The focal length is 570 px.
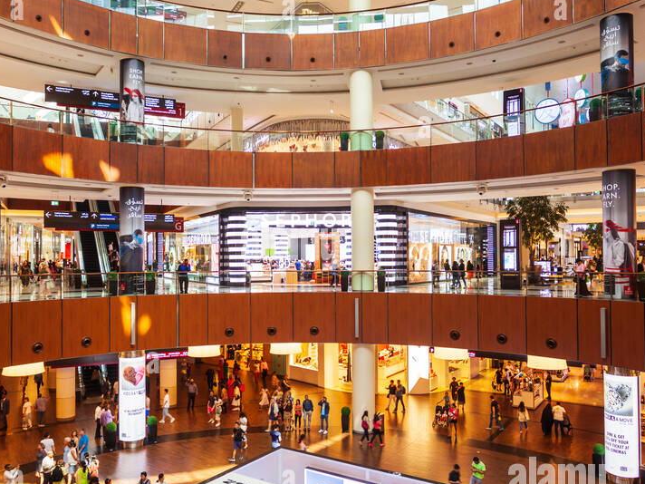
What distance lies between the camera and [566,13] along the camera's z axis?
18.0m

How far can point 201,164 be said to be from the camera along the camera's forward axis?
66.9ft

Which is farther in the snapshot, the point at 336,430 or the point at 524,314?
the point at 336,430

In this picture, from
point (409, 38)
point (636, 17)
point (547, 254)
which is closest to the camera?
point (636, 17)

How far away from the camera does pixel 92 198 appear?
2161 centimetres

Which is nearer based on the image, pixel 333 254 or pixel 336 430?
pixel 336 430

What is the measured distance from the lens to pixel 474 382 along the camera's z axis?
96.2 feet

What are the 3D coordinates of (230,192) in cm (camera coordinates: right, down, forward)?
(-351, -180, 2135)

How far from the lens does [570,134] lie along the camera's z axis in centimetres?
1737

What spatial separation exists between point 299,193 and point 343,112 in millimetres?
7282

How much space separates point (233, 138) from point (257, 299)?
19.7 feet

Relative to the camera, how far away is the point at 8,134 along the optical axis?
642 inches

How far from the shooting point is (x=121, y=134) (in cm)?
1910

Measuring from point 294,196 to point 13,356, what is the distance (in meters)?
12.3

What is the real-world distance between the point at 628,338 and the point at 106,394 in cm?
1874

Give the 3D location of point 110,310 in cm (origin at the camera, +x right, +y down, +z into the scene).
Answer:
(-691, 225, 1792)

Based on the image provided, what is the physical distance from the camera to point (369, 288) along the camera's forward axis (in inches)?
793

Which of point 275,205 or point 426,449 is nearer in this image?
point 426,449

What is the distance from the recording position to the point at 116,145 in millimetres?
18937

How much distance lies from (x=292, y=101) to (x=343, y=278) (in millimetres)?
9145

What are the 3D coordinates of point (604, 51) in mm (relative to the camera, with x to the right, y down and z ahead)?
(8090, -5431, 17405)

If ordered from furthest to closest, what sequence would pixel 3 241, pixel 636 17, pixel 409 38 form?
pixel 3 241, pixel 409 38, pixel 636 17

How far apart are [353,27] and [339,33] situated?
0.57 m
